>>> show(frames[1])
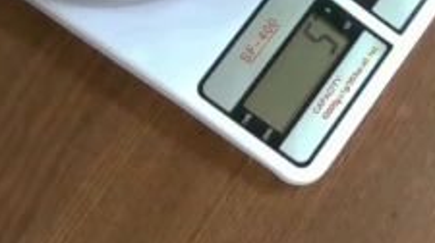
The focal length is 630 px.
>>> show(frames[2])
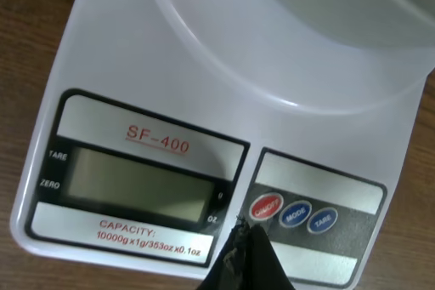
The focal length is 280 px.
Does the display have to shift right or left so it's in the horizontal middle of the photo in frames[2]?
Right
